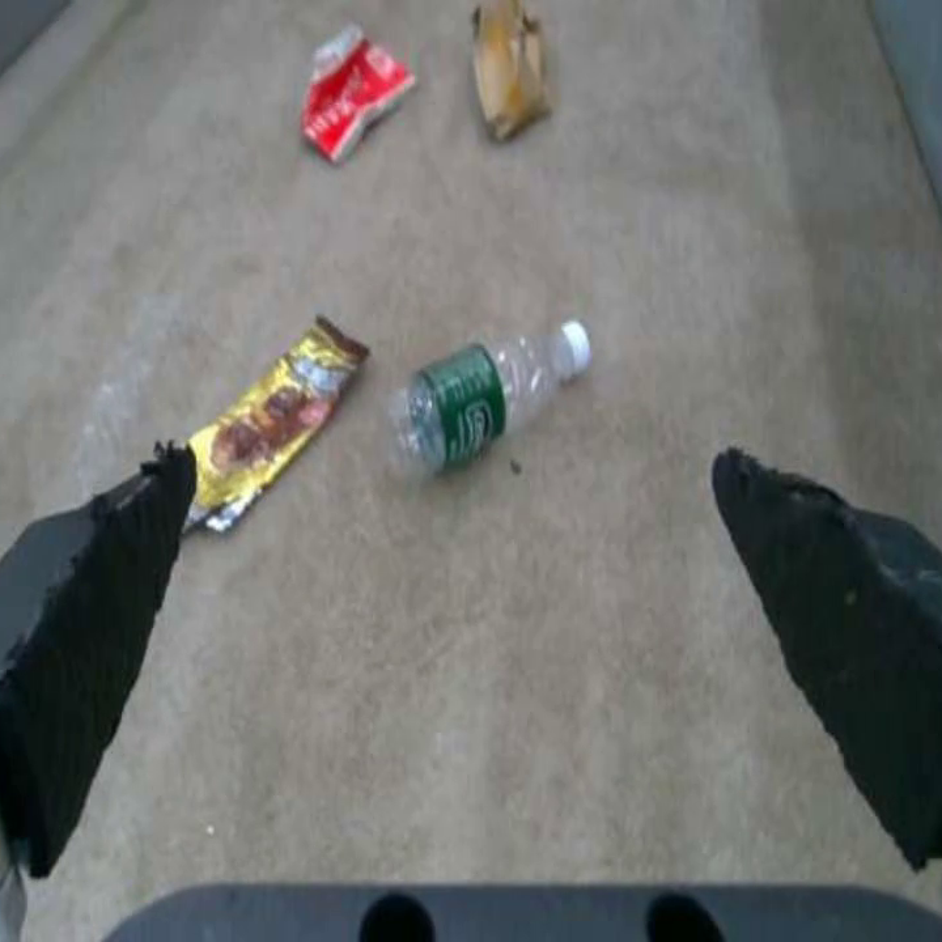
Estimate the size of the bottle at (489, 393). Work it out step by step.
Actual size ≈ 17.3 cm
Opposite edges: (392, 439), (588, 347)
Apparent size = √((588 − 392)² + (439 − 347)²) = 217 px
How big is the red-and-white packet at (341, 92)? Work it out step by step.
Actual size ≈ 14.6 cm
Opposite edges: (304, 130), (384, 49)
Apparent size = √((384 − 304)² + (130 − 49)²) = 114 px
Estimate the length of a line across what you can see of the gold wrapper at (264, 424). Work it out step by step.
Actual size ≈ 6.8 cm
Opposite edges: (238, 401), (296, 454)
Apparent size = √((296 − 238)² + (454 − 401)²) = 79 px
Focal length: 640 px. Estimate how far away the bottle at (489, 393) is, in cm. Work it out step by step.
Depth = focal length × actual size ÷ apparent size = 640 × 17.3 ÷ 217 = 51.0 cm
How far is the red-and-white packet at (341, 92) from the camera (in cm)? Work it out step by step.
Depth = focal length × actual size ÷ apparent size = 640 × 14.6 ÷ 114 = 82.0 cm
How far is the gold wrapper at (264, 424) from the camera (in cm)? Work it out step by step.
Depth = focal length × actual size ÷ apparent size = 640 × 6.8 ÷ 79 = 55.1 cm
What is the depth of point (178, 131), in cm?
83.9
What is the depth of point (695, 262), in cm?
59.0
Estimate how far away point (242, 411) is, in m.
0.549
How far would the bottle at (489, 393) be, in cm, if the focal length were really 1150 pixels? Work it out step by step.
Depth = focal length × actual size ÷ apparent size = 1150 × 17.3 ÷ 217 = 91.7 cm
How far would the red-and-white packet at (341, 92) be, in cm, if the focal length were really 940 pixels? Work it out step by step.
Depth = focal length × actual size ÷ apparent size = 940 × 14.6 ÷ 114 = 120.4 cm
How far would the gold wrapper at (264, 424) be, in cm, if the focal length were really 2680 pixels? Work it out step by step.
Depth = focal length × actual size ÷ apparent size = 2680 × 6.8 ÷ 79 = 230.7 cm
